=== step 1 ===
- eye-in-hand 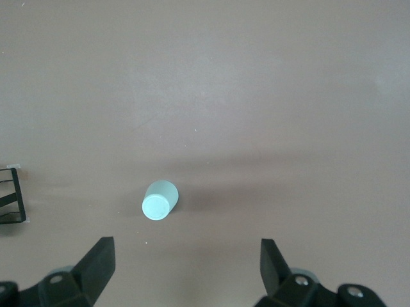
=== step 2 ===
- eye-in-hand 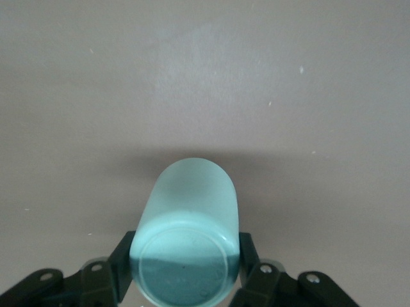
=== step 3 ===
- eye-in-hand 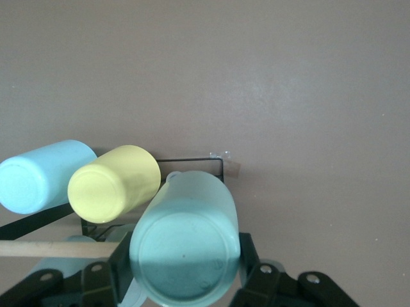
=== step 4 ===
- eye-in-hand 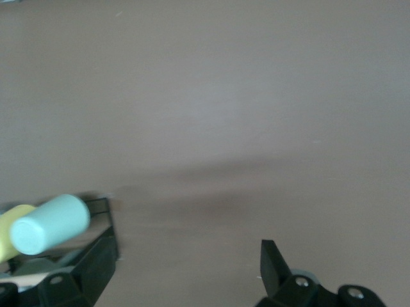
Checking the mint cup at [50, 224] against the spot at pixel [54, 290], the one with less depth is the spot at pixel [54, 290].
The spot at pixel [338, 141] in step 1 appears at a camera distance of 57 cm.
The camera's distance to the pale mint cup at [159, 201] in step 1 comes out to 50 cm.
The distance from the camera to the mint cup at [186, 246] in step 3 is 12 cm.
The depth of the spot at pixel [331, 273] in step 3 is 38 cm.
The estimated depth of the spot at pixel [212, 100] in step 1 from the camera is 55 cm.
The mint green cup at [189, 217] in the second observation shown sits 12 cm from the camera.
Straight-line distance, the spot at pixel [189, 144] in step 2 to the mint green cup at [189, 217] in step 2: 13 cm.
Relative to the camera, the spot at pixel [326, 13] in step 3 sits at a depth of 34 cm.
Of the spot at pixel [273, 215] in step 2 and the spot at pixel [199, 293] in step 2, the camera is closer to the spot at pixel [199, 293] in step 2.
